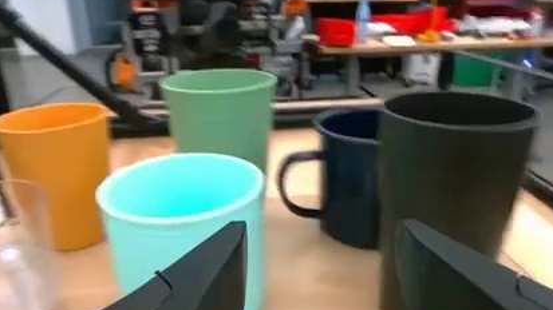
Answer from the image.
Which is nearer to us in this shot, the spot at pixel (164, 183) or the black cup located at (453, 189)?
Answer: black cup located at (453, 189)
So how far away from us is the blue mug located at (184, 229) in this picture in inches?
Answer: 7.6
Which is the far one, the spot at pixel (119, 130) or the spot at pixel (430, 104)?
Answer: spot at pixel (119, 130)
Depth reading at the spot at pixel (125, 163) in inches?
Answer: 24.7
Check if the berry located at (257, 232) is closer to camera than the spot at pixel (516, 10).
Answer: Berry not found.
